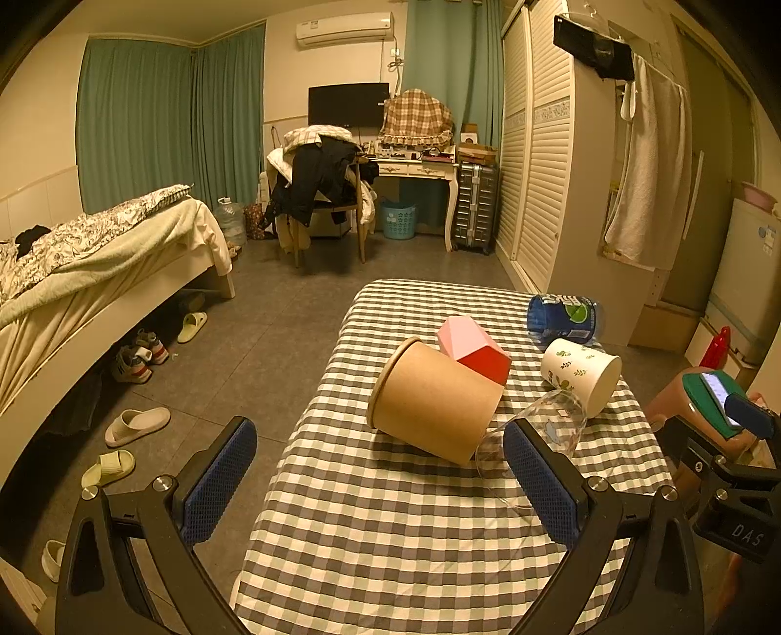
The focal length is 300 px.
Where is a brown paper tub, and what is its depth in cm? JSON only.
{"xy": [427, 400], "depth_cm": 20.9}
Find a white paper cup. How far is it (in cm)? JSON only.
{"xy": [573, 367], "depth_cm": 26.0}
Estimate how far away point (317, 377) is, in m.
1.07
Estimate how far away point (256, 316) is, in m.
1.41
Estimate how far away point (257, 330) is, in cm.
131.6
